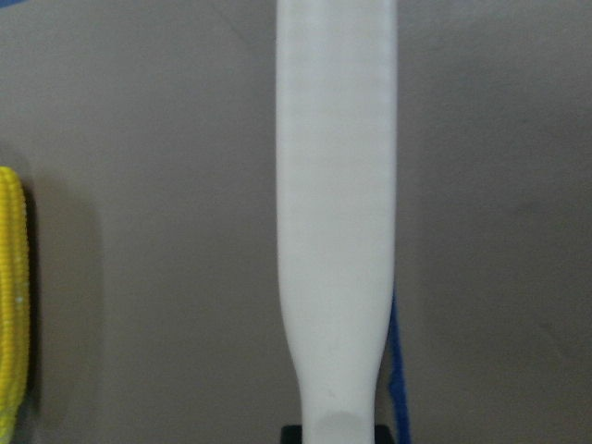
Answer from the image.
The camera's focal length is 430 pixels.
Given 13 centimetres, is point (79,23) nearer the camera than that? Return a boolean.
False
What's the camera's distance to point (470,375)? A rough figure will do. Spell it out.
Twenty-two centimetres
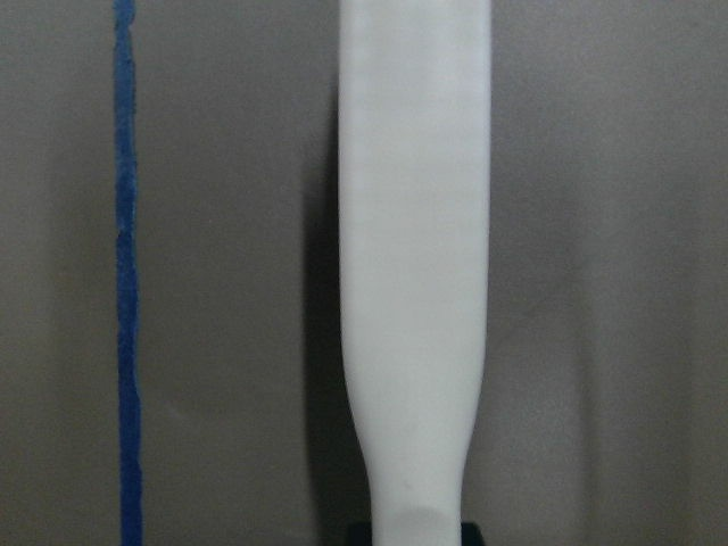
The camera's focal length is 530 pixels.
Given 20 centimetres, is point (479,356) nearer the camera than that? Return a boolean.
True
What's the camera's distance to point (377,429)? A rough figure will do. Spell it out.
Thirteen centimetres
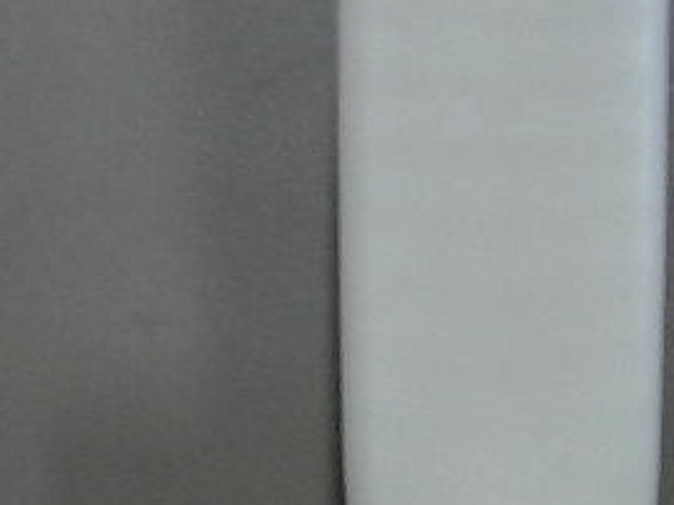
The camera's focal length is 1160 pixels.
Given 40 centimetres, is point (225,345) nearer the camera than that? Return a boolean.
True
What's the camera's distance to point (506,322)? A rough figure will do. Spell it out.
Thirteen centimetres
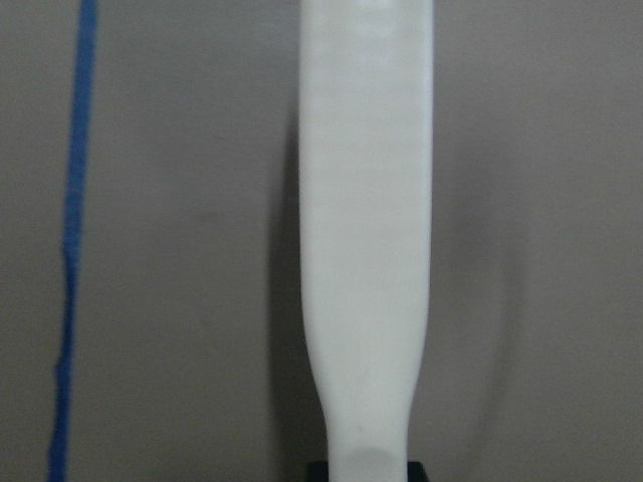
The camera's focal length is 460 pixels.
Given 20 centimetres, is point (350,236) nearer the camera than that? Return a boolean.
True
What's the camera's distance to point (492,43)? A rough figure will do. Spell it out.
Twenty-five centimetres
